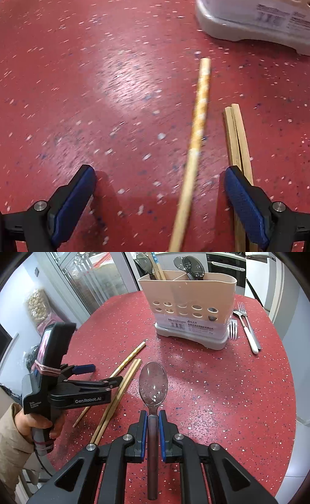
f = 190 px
**What's the z-distance of the spot at (126, 190) from the camera? Reply in plain English.**
It's 11.6 centimeters away.

**Please report the distance between the lens and the spot at (43, 180). Reply in plain English.**
It's 11.9 centimeters away.

**the camera and the patterned chopstick at (195, 149) more than 20 centimeters apart? (yes/no)**
No.

**Distance from the patterned chopstick at (195, 149) to the red table at (50, 78)? Reply in plain English.**
Roughly 14.1 centimeters.

**Let me check the distance from the spot at (65, 123) to the spot at (285, 1). Reply in plain English.**
Roughly 20.9 centimeters in a straight line.

